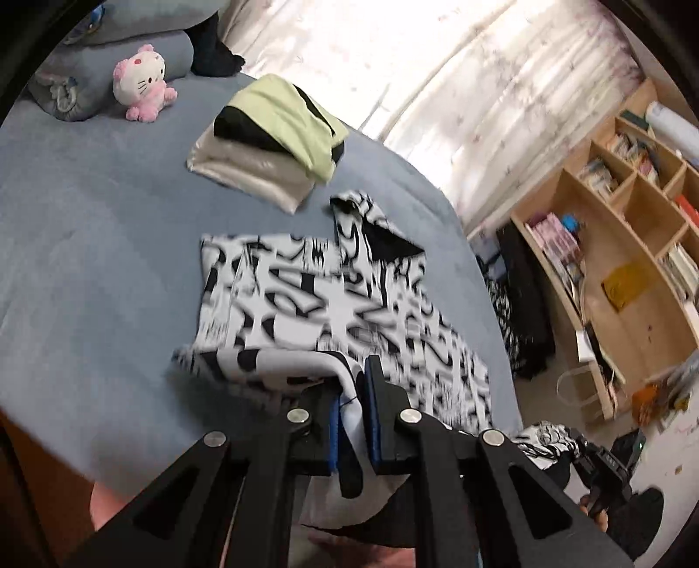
Prompt: How far is the spot at pixel <506, 178> away from the spot at pixel <226, 311>? [metres] Round it.
Response: 1.55 m

Prompt: Tell me how far into the scene the spot at pixel <357, 144> sits, measured from the camera. [metres] Round it.
Response: 1.03 m

Prompt: Say which is nearer to the lens: the spot at pixel <129, 385> or the spot at pixel <288, 140>.
Response: the spot at pixel <129, 385>

Prompt: Which is at less depth: the spot at pixel <371, 330> or the spot at pixel <226, 311>?
Response: the spot at pixel <226, 311>

